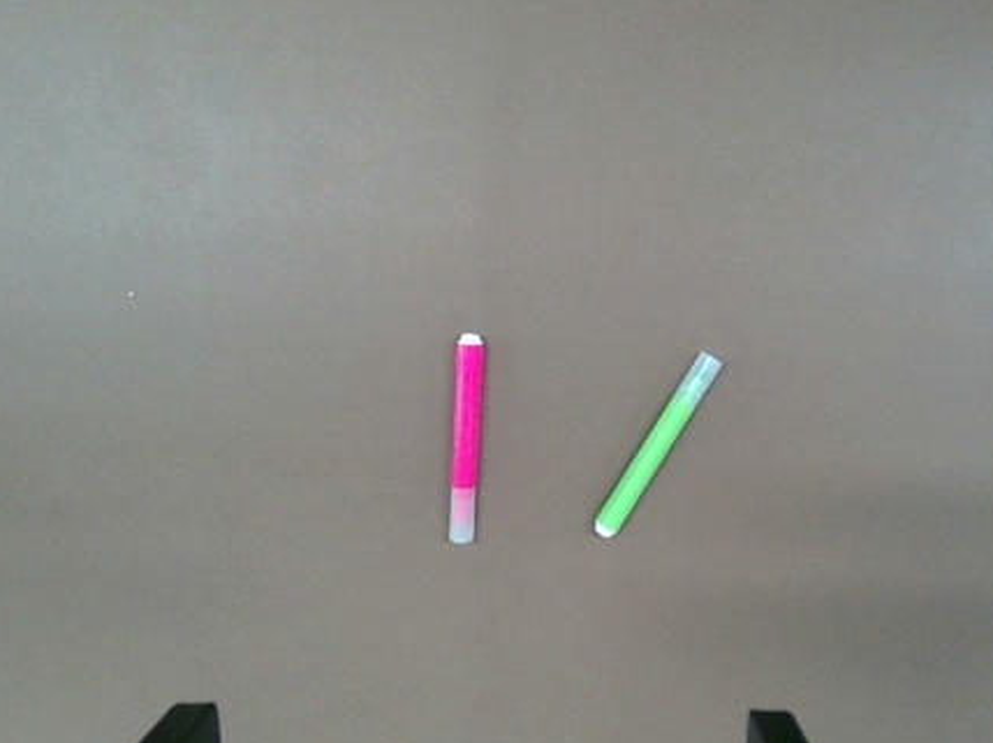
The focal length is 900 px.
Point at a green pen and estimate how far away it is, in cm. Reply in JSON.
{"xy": [656, 447], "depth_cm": 56.1}
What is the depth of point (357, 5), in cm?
53.9
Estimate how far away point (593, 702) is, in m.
0.595
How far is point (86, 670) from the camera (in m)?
0.600
